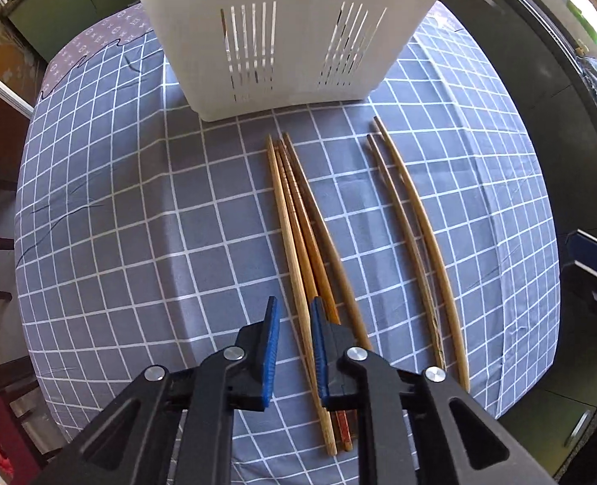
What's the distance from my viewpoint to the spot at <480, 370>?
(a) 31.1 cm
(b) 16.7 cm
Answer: b
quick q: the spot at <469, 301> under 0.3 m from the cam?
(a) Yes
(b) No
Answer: a
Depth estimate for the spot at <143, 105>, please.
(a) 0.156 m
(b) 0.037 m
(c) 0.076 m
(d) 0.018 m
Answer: a
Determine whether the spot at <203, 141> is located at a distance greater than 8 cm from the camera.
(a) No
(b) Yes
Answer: b
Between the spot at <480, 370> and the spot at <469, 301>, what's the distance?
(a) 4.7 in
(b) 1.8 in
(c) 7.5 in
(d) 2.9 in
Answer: d
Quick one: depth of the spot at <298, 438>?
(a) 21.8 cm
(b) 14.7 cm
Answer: b
